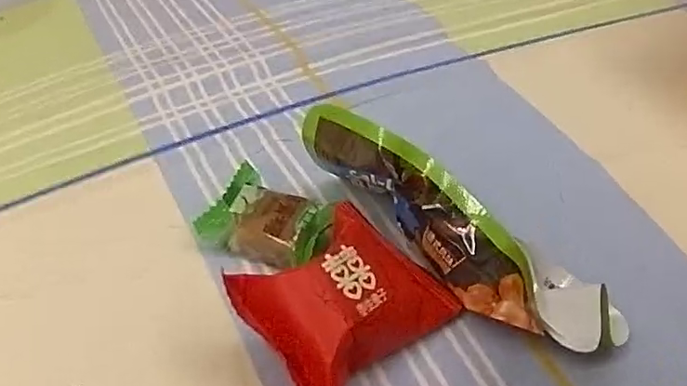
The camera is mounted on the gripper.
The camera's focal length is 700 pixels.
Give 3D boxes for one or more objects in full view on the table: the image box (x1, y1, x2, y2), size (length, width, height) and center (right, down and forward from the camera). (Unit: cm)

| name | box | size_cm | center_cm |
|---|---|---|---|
| green snack packet | [301, 104, 628, 353] | [10.4, 2.0, 4.2] | [3.2, 1.5, 19.4] |

